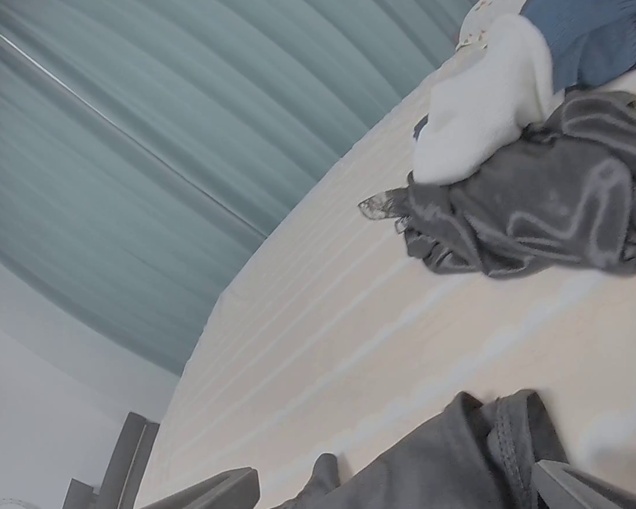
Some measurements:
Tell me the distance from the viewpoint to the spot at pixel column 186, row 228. 175.4 cm
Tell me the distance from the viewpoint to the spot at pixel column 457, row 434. 11.3 cm
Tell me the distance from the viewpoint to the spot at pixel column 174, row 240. 179.8 cm
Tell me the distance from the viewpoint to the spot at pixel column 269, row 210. 167.5 cm
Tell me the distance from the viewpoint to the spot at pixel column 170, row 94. 139.4 cm
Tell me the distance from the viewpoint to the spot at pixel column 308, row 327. 39.8 cm
